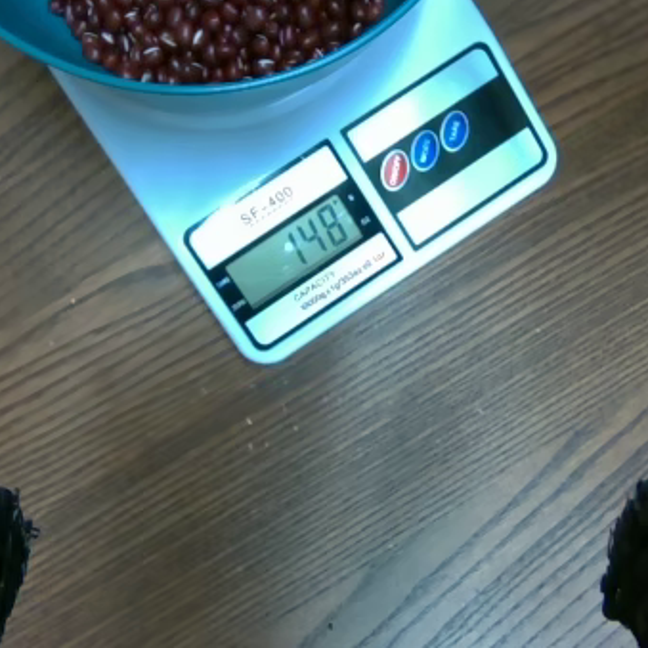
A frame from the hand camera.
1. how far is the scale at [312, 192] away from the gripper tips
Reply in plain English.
The scale is 0.168 m away.
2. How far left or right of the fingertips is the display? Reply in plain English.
0.003 m left, roughly.
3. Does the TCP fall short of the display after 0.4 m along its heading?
no
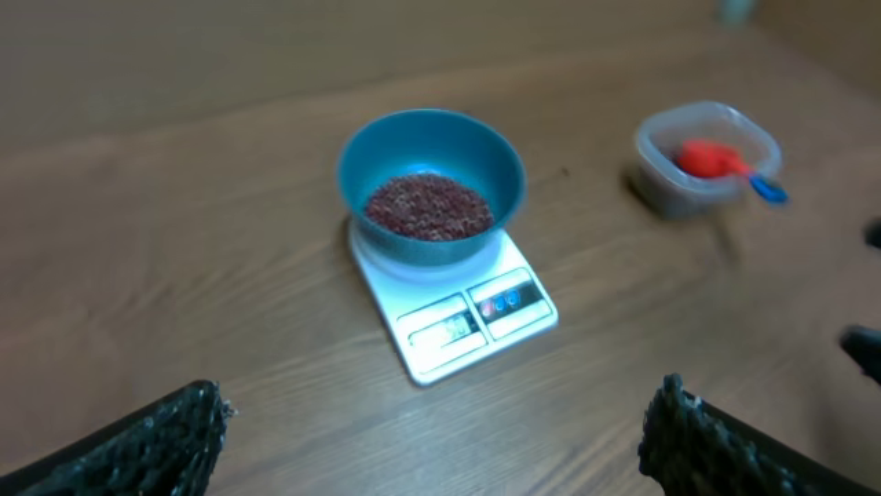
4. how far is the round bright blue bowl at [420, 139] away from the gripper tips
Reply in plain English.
The round bright blue bowl is 0.402 m away.
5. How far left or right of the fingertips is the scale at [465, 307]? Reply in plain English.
0.022 m right, roughly.
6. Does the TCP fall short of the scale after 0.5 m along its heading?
no
